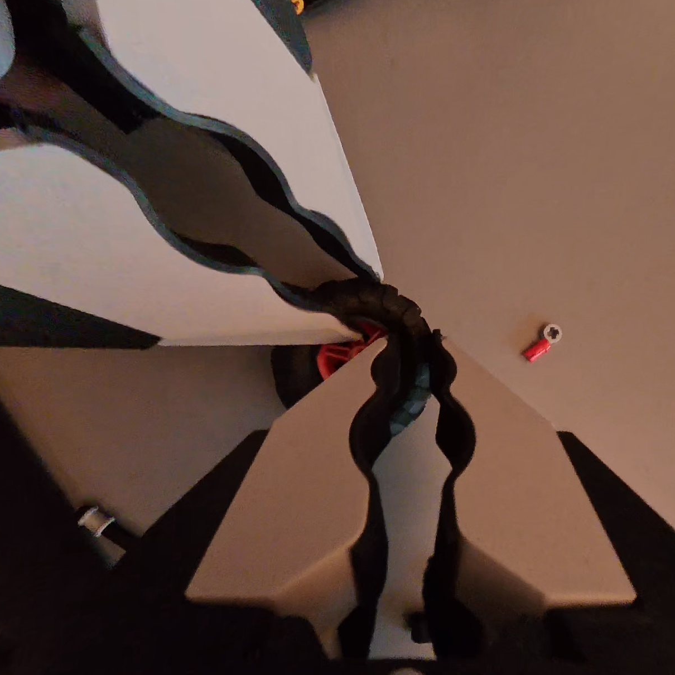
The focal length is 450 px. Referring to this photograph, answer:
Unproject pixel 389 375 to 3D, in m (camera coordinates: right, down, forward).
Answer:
(0.015, 0.012, 0.121)

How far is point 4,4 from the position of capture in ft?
0.306

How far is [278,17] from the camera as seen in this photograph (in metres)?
0.095

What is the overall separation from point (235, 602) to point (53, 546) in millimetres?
122

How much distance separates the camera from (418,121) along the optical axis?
183 mm

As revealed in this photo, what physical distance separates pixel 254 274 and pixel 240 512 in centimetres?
5.5

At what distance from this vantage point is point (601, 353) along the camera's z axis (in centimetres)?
16.8

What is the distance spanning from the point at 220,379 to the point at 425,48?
150mm

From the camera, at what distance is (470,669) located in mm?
46

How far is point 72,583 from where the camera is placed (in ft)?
0.494

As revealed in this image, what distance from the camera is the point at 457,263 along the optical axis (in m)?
0.175

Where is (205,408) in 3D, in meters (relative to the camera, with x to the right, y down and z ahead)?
(-0.046, 0.027, 0.169)

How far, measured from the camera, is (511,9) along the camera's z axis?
0.188 meters

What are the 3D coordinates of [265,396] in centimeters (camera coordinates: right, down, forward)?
(-2.5, 2.4, 16.9)

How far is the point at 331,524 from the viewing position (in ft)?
0.235

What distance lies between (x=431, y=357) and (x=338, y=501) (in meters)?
0.060
